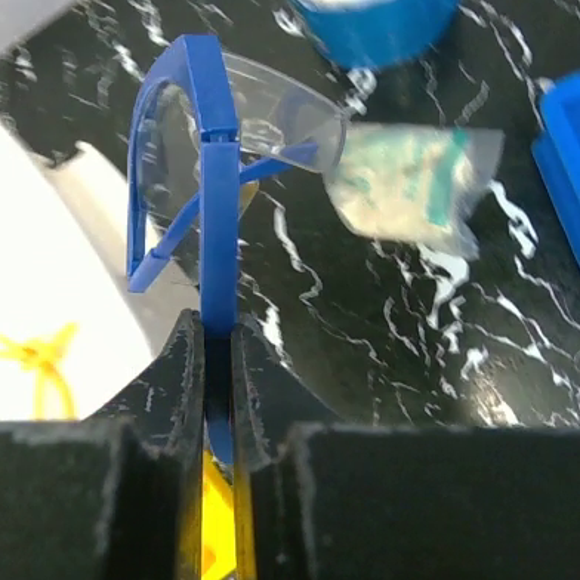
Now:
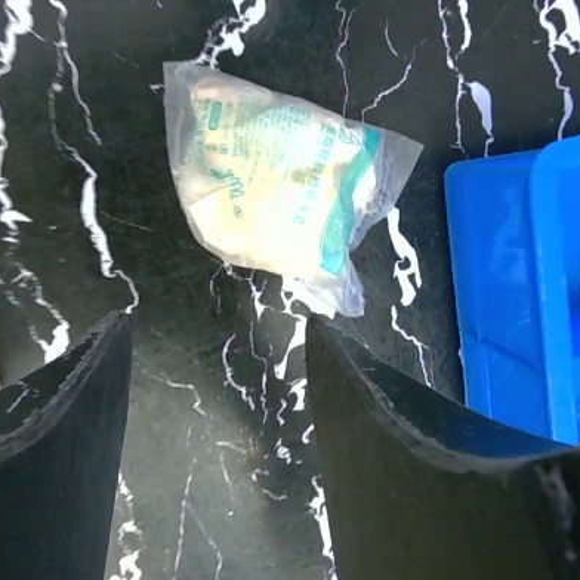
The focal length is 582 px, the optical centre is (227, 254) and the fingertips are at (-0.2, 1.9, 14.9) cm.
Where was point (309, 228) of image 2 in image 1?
[419, 200]
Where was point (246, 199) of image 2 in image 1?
[373, 192]
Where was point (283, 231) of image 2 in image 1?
[402, 206]
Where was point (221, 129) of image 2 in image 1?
[351, 153]
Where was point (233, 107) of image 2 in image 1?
[356, 139]
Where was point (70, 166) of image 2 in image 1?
[264, 203]
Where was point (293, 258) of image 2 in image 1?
[412, 222]
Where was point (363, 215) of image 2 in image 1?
[463, 188]
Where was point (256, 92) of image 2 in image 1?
[371, 127]
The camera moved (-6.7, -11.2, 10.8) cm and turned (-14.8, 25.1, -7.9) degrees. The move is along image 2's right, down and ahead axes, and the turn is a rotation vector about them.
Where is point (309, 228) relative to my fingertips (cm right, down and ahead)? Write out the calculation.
In image 1: (419, 200)
Lens distortion: small
Without the rotation = (419, 200) rotated by (14.8, -25.1, 7.9) degrees = (176, 56)
Parallax in y = 56 − 228 = -172 px
Pixels from centre = 56 − 254 = -198 px
Depth = (focal length × move down − pixels from centre × move ahead) ÷ parallax = (582 × (-11.2) − (-198) × 10.8) ÷ (-172) = (-6518.4 − (-2138.4)) ÷ (-172) = -4380 ÷ (-172) = 25.5 cm
Right of the camera = (x − centre x) × depth ÷ focal length = (309 − 227) × 25.5 ÷ 582 = 3.6 cm
Down from the camera = (y − centre y) × depth ÷ focal length = (228 − 254) × 25.5 ÷ 582 = -1.1 cm
From the fingertips = (right, down, depth) − fingertips = (3.6, -1.1, 25.5) − (-0.2, 1.9, 14.9) = (3.8, -3.0, 10.6) cm
Between the fingers? no
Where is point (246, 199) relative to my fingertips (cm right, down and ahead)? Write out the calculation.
In image 1: (373, 192)
Lens distortion: small
Without the rotation = (373, 192) rotated by (14.8, -25.1, 7.9) degrees = (133, 36)
Parallax in y = 36 − 199 = -163 px
Pixels from centre = 36 − 254 = -218 px
Depth = (focal length × move down − pixels from centre × move ahead) ÷ parallax = (582 × (-11.2) − (-218) × 10.8) ÷ (-163) = (-6518.4 − (-2354.4)) ÷ (-163) = -4164 ÷ (-163) = 25.5 cm
Right of the camera = (x − centre x) × depth ÷ focal length = (246 − 227) × 25.5 ÷ 582 = 0.8 cm
Down from the camera = (y − centre y) × depth ÷ focal length = (199 − 254) × 25.5 ÷ 582 = -2.4 cm
From the fingertips = (right, down, depth) − fingertips = (0.8, -2.4, 25.5) − (-0.2, 1.9, 14.9) = (1.0, -4.3, 10.6) cm
Between the fingers? no
